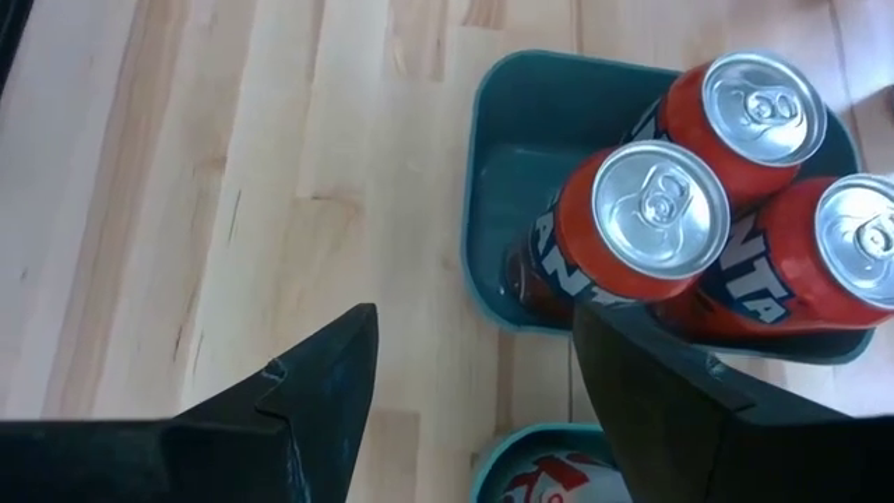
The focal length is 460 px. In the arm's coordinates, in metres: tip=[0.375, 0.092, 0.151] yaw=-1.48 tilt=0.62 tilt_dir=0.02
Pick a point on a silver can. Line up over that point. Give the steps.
Silver can: at (855, 208)
Spot straight below the gripper: (449, 354)
Gap right in the picture ≈ 0.152 m
Gap up in the picture ≈ 0.052 m
Picture right, in the arm's axes = (cos(yaw), sin(yaw)) = (cos(-1.48), sin(-1.48)) = (0.091, -0.996)
Picture up, in the arm's axes = (-sin(yaw), cos(yaw)) = (0.996, 0.091)
Move = gap right × picture right + gap up × picture up = 0.152 × (0.091, -0.996) + 0.052 × (0.996, 0.091) = (0.066, -0.147) m
Target = tip + move = (0.375, 0.092) + (0.066, -0.147) = (0.441, -0.055) m
Length of the move = √(0.066² + (-0.147)²) = 0.161 m
Lined up already (within 0.02 m)? 0.161 ≥ 0.02, so no
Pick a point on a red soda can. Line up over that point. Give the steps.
Red soda can: at (799, 280)
Spot straight below the gripper: (449, 354)
Gap right in the picture ≈ 0.133 m
Gap up in the picture ≈ 0.025 m
Picture right, in the arm's axes = (cos(yaw), sin(yaw)) = (cos(-1.48), sin(-1.48)) = (0.091, -0.996)
Picture up, in the arm's axes = (-sin(yaw), cos(yaw)) = (0.996, 0.091)
Move = gap right × picture right + gap up × picture up = 0.133 × (0.091, -0.996) + 0.025 × (0.996, 0.091) = (0.037, -0.130) m
Target = tip + move = (0.375, 0.092) + (0.037, -0.130) = (0.412, -0.038) m
Length of the move = √(0.037² + (-0.130)²) = 0.135 m
Lined up already (within 0.02 m)? 0.135 ≥ 0.02, so no
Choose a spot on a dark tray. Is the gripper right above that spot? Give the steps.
Dark tray: at (560, 102)
Spot straight below the gripper: (449, 354)
Gap right in the picture ≈ 0.061 m
Gap up in the picture ≈ 0.141 m
Picture right, in the arm's axes = (cos(yaw), sin(yaw)) = (cos(-1.48), sin(-1.48)) = (0.091, -0.996)
Picture up, in the arm's axes = (-sin(yaw), cos(yaw)) = (0.996, 0.091)
Move = gap right × picture right + gap up × picture up = 0.061 × (0.091, -0.996) + 0.141 × (0.996, 0.091) = (0.146, -0.048) m
Target = tip + move = (0.375, 0.092) + (0.146, -0.048) = (0.521, 0.044) m
Length of the move = √(0.146² + (-0.048)²) = 0.154 m
Lined up (within 0.02 m)? 0.154 ≥ 0.02, so no
